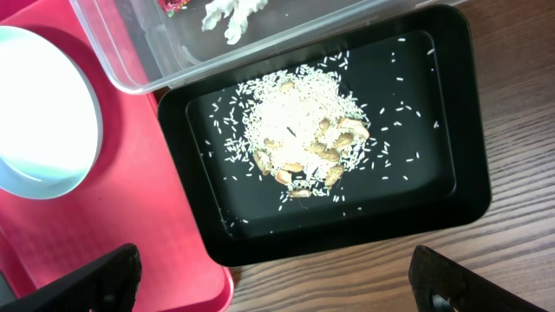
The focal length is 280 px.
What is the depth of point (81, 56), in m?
0.295
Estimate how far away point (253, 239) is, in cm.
31.7
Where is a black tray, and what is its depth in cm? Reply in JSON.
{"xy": [395, 207], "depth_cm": 28.8}
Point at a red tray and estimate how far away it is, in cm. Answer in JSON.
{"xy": [126, 207], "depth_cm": 33.1}
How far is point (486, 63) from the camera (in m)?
0.249
